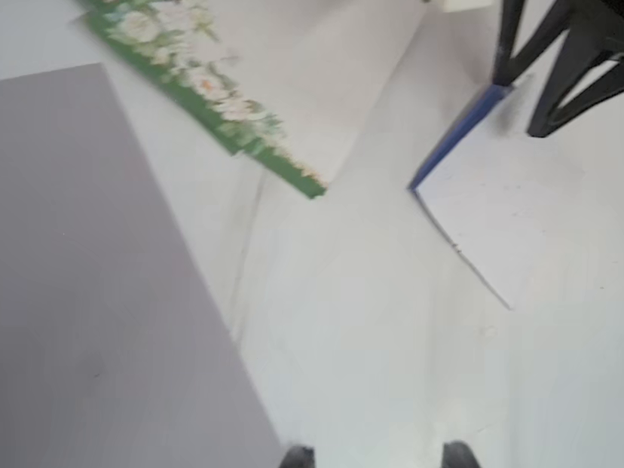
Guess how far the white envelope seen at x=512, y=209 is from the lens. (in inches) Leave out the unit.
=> 11.5
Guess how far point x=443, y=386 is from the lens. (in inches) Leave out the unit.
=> 9.5
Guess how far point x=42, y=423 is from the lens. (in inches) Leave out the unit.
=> 7.2
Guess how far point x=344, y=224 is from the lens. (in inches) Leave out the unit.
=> 9.7
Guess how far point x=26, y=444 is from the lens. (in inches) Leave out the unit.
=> 7.1
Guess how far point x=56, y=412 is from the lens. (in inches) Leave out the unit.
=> 7.3
